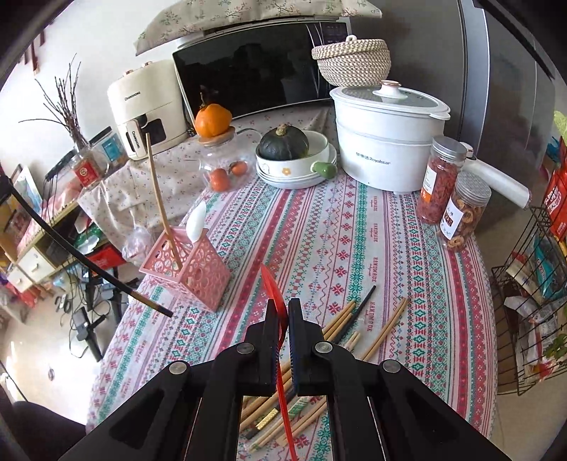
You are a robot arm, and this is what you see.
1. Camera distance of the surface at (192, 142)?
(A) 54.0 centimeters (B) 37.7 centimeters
A
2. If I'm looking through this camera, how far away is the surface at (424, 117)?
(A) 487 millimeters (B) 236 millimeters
B
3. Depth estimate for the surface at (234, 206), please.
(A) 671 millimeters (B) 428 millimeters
B
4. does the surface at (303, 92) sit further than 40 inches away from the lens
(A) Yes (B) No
B
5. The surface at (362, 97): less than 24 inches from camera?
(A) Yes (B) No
A
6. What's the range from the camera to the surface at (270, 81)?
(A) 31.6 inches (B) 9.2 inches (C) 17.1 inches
C
